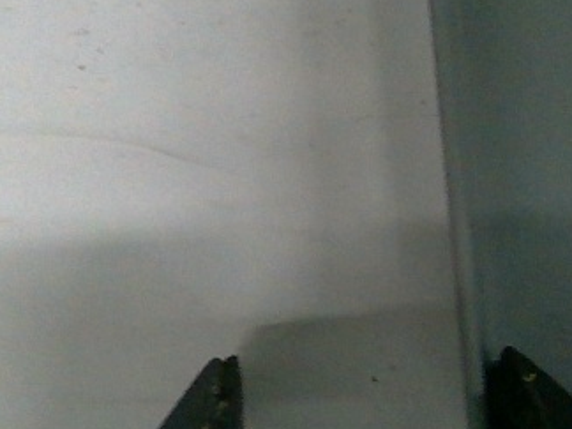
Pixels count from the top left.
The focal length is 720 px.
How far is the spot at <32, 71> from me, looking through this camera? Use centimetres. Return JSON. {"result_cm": 11.4}
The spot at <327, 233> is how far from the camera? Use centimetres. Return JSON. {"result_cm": 10.9}
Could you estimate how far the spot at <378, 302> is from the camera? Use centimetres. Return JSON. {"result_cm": 10.6}
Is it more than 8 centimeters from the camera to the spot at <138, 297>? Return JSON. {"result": true}
